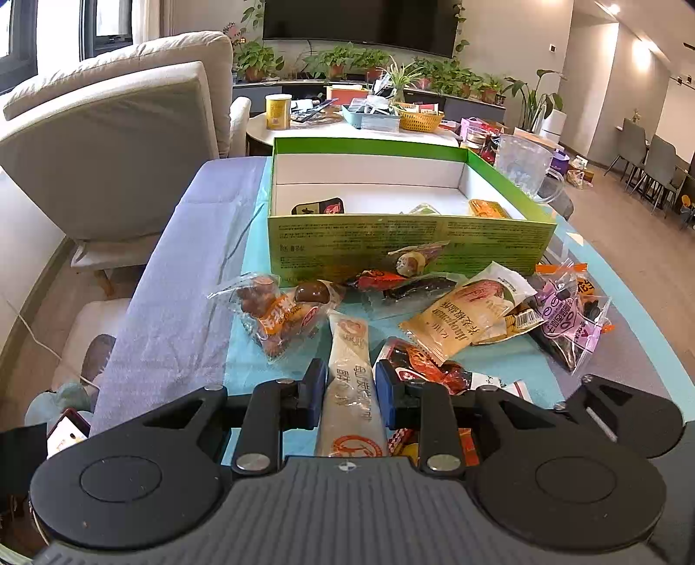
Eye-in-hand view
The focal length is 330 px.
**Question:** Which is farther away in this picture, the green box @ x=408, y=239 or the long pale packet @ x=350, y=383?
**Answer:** That would be the green box.

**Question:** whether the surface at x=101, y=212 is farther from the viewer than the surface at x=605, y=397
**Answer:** Yes.

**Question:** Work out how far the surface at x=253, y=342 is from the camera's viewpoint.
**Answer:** 22.3 centimetres, roughly.

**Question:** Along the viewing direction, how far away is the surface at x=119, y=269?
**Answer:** I'd estimate 96.0 centimetres.

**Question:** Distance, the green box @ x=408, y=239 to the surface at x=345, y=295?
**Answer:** I'd say 6.8 centimetres.

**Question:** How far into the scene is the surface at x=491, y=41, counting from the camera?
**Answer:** Maybe 206.4 centimetres.

